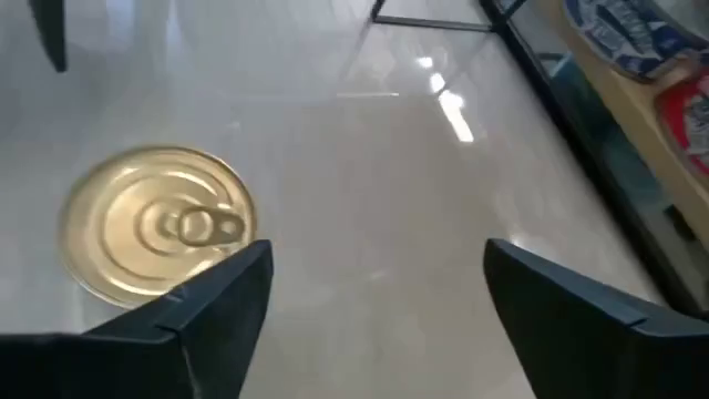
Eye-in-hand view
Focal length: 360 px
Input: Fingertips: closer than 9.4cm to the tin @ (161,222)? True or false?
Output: false
